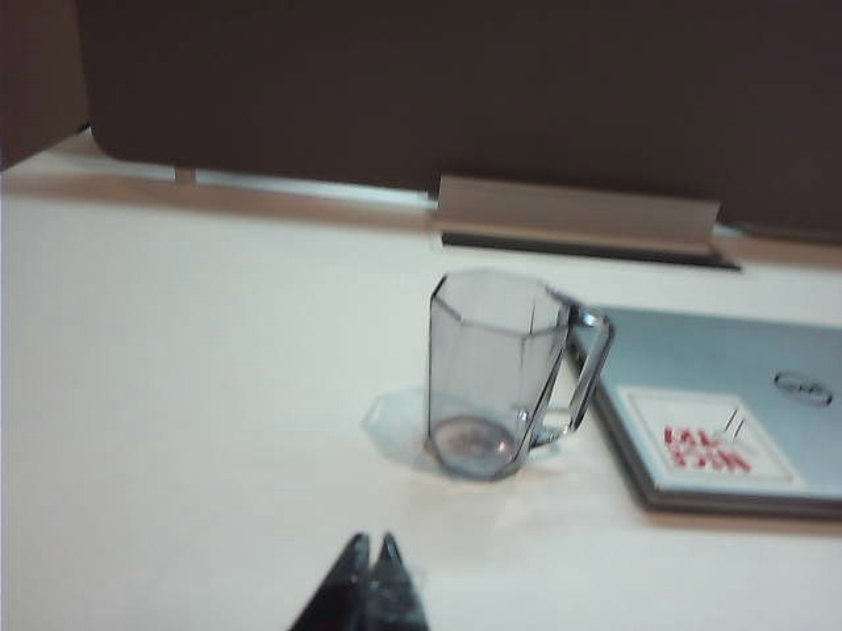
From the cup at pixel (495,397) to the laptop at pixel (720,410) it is 189 millimeters.
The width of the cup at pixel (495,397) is 101 millimeters.
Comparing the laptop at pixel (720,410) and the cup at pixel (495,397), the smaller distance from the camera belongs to the cup.
